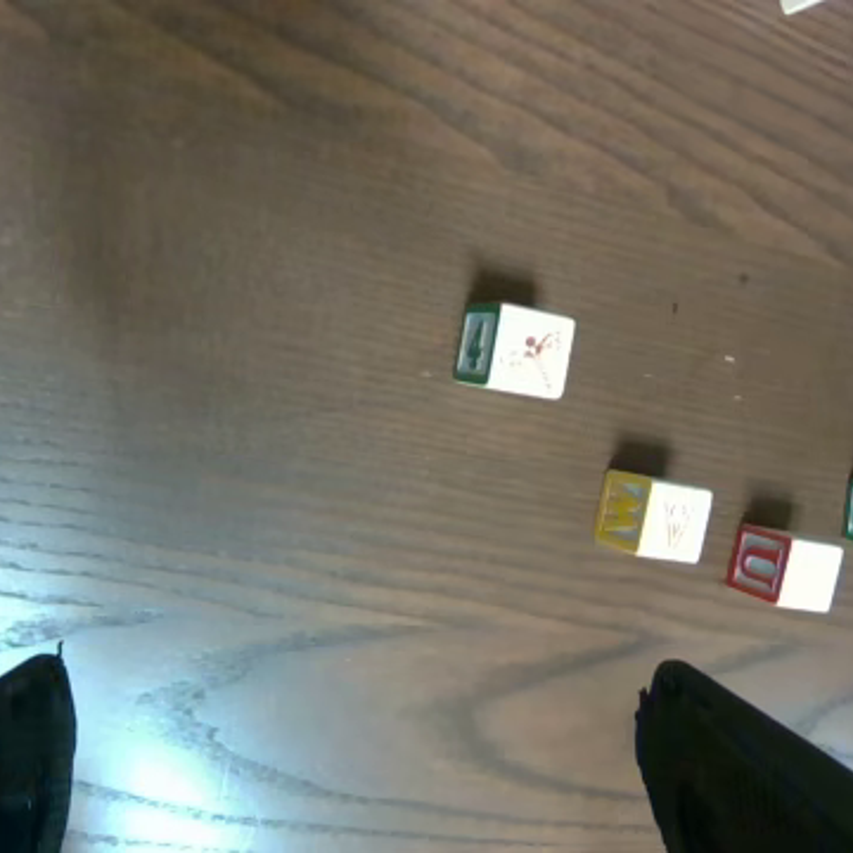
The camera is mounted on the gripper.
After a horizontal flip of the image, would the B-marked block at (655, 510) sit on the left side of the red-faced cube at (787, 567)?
No

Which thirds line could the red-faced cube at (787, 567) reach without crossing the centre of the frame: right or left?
Right

